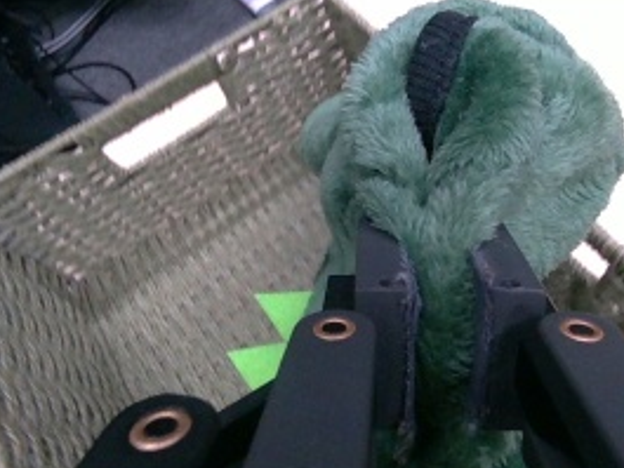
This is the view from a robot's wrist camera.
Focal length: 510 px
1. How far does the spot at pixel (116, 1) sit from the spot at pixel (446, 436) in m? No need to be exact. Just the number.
1.9
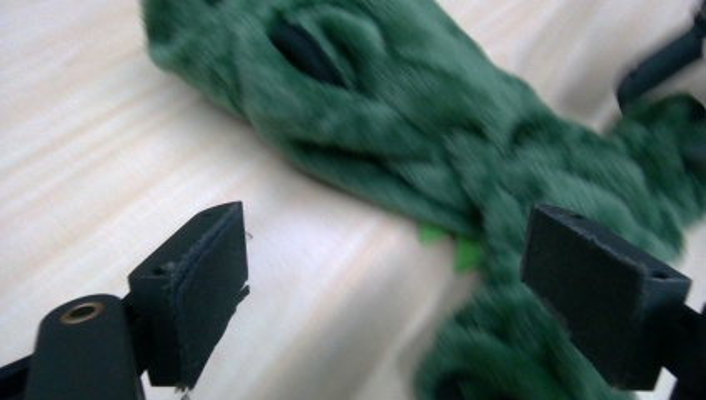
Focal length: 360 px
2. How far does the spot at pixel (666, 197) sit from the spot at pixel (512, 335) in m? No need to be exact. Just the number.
0.1
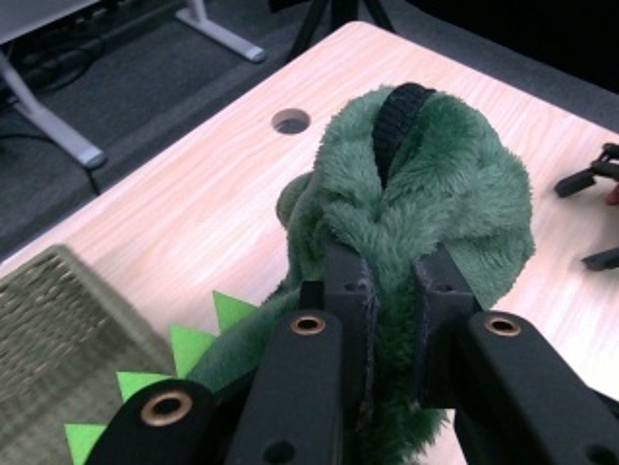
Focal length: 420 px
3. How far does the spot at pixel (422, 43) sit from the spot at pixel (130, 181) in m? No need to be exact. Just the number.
1.4
